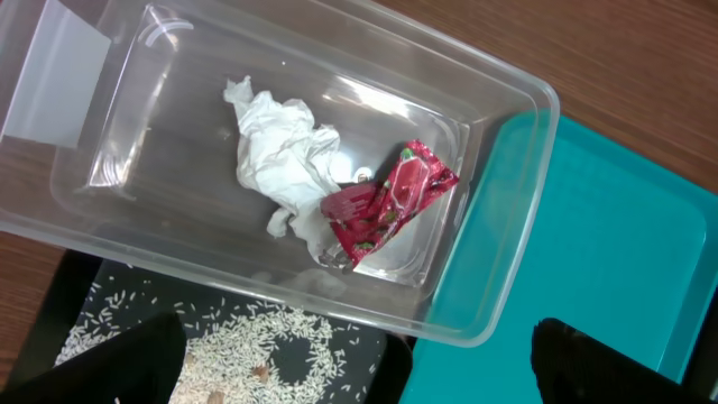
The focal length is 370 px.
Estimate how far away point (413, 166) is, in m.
0.310
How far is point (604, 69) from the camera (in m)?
0.374
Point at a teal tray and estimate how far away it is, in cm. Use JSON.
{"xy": [617, 275], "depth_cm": 38.5}
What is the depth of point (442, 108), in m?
0.329
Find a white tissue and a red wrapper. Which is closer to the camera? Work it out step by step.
White tissue: pixel (285, 150), depth ≈ 26.1 cm
Red wrapper: pixel (370, 209), depth ≈ 28.8 cm
Compare the depths: 26.1 < 28.8
Closer to the camera: white tissue
